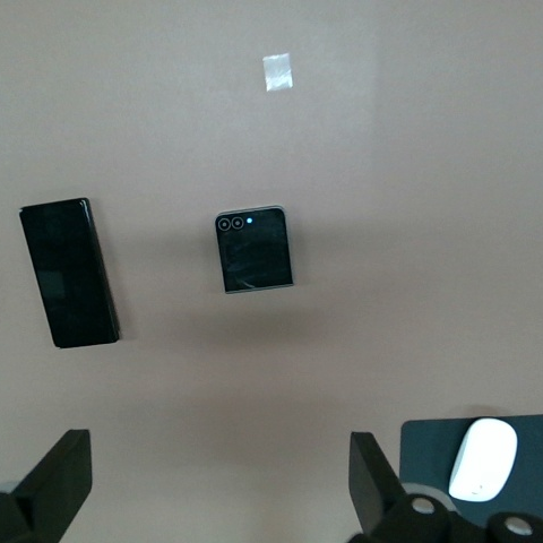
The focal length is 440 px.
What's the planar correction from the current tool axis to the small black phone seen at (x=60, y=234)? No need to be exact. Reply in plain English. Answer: 18 cm to the left and 8 cm up in the tool frame.
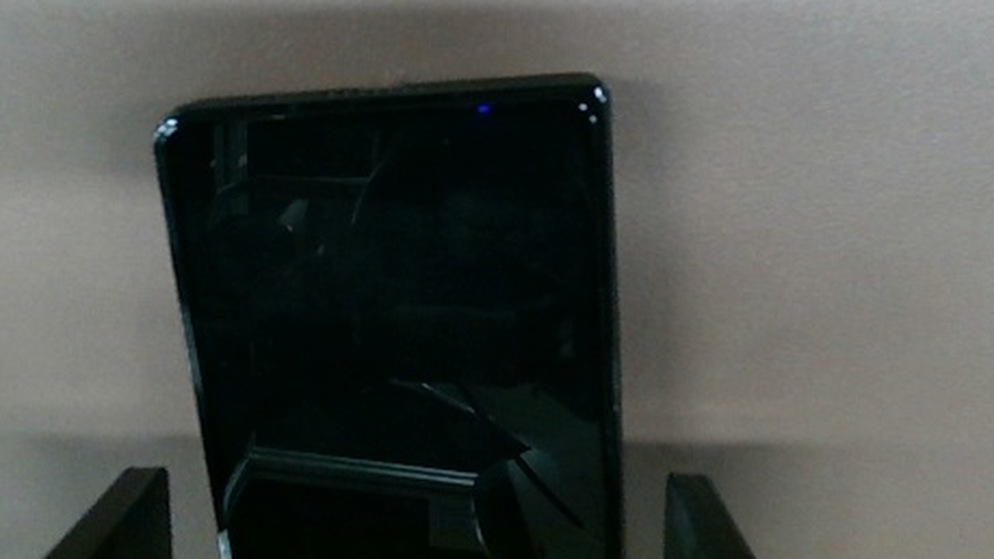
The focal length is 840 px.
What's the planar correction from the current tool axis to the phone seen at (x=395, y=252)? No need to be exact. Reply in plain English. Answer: 0 cm to the left and 5 cm up in the tool frame.
